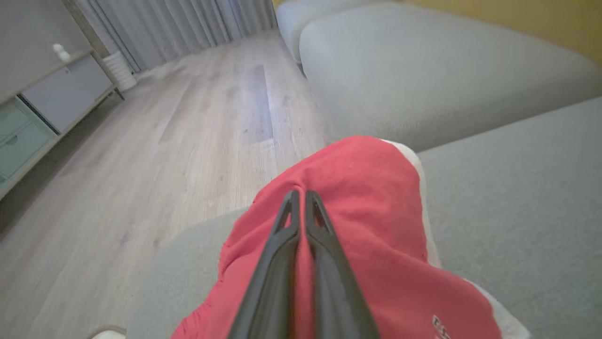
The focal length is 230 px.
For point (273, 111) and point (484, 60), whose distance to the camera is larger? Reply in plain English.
point (273, 111)

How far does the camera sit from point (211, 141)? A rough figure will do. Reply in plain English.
I'd estimate 127 cm.

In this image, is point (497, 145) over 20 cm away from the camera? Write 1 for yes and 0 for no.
1

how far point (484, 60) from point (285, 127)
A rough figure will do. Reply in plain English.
I get 85 cm.

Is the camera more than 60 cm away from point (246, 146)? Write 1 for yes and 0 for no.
1

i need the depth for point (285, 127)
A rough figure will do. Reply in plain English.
It's about 119 cm away.

